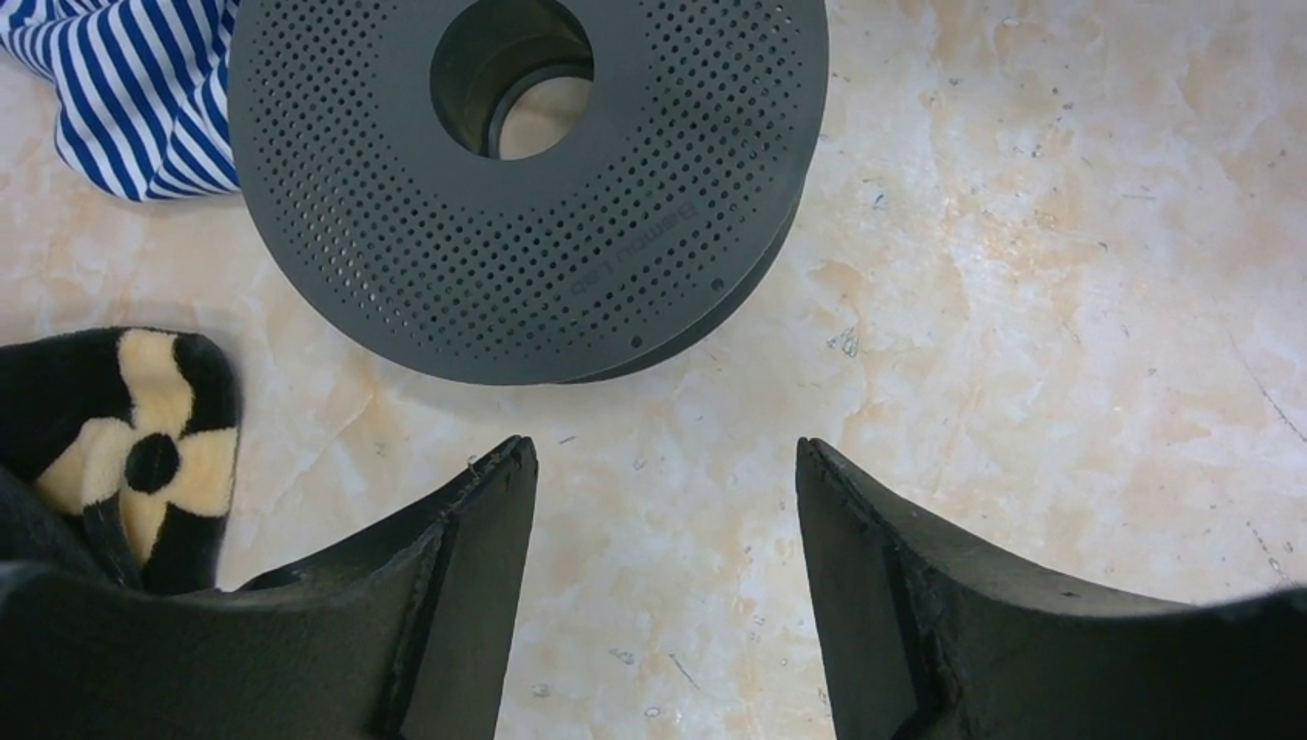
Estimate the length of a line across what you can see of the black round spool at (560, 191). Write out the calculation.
True size ≈ 18.4 cm
Opposite edges: (244, 191), (800, 191)
Size in pixels = 800 - 244 = 556 px
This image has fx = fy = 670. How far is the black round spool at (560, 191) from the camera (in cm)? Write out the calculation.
Depth = focal length * true size / size in pixels = 670 * 18.4 / 556 = 22.2 cm
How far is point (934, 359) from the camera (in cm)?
25.7
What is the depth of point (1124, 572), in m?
0.247
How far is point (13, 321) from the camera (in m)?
0.311
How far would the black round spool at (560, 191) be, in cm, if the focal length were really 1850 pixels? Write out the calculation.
Depth = focal length * true size / size in pixels = 1850 * 18.4 / 556 = 61.2 cm
